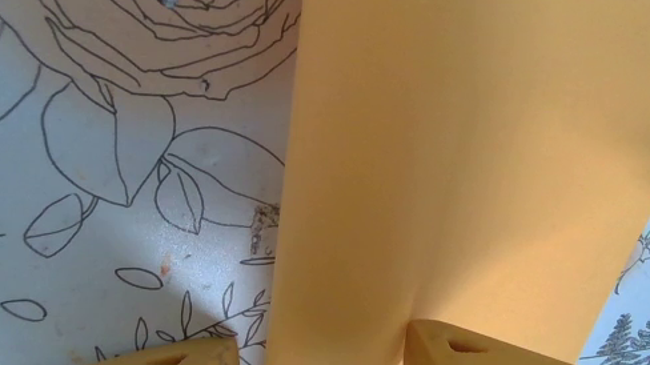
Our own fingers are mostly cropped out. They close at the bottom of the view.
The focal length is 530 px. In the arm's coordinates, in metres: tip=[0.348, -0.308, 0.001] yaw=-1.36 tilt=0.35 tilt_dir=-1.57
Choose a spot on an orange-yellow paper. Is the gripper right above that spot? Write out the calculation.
Orange-yellow paper: pixel (517, 32)
Spot straight below the gripper: (311, 348)
Error right in the image ≈ 0.034 m
Error up in the image ≈ 0.053 m
Image right, in the arm's axes = (cos(yaw), sin(yaw)) = (cos(-1.36), sin(-1.36)) = (0.209, -0.978)
Image up, in the arm's axes = (-sin(yaw), cos(yaw)) = (0.978, 0.209)
Move = error right · image right + error up · image up = 0.034 · (0.209, -0.978) + 0.053 · (0.978, 0.209) = (0.059, -0.022) m
New position = tip + move = (0.348, -0.308) + (0.059, -0.022) = (0.407, -0.330) m
Length of the move = √(0.059² + (-0.022)²) = 0.063 m
Lined up (within 0.02 m)? 0.063 ≥ 0.02, so no
